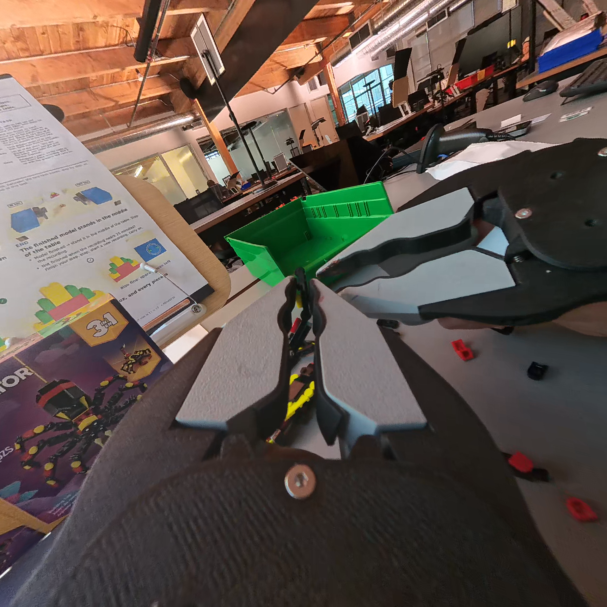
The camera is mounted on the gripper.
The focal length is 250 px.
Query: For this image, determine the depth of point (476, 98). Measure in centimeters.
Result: 437.4
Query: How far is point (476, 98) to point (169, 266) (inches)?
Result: 243.4
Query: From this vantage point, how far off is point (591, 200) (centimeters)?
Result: 10.8
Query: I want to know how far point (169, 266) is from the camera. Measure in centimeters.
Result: 34.9
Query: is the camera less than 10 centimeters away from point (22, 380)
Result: No.
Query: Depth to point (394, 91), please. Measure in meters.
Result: 2.774
